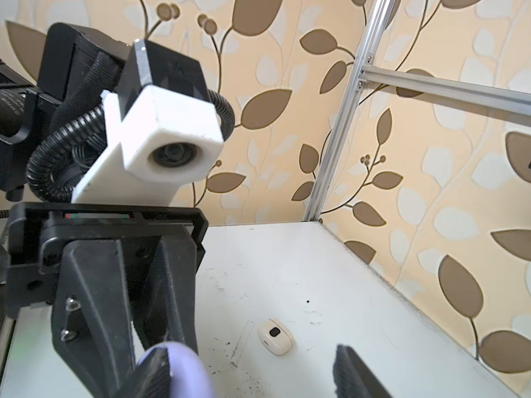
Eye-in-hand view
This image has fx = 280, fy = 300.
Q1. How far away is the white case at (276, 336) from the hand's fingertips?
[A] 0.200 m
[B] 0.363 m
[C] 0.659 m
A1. B

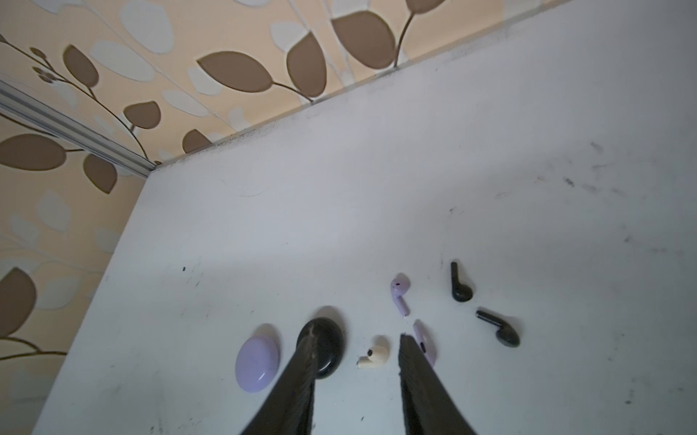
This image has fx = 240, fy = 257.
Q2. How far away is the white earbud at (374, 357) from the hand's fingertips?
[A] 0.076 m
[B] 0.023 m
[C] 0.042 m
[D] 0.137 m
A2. D

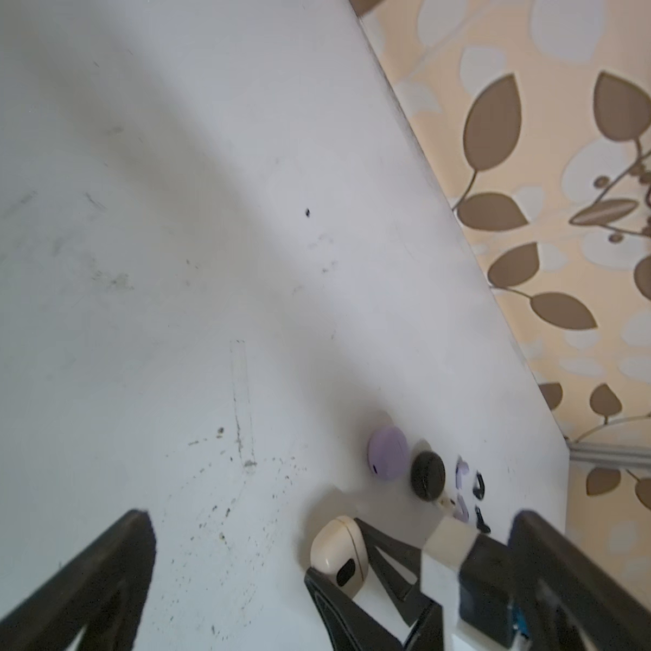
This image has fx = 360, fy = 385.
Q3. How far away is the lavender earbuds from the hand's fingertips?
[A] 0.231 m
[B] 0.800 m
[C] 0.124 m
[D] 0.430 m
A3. D

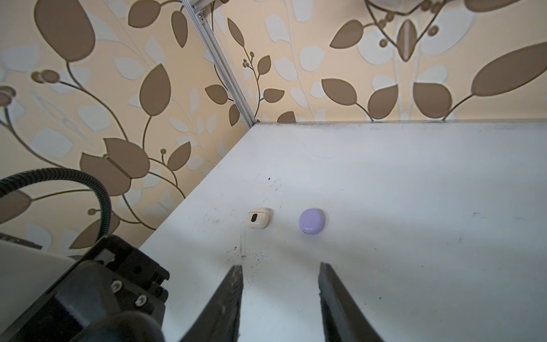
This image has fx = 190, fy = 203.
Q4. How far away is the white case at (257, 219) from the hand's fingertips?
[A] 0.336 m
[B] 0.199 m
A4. A

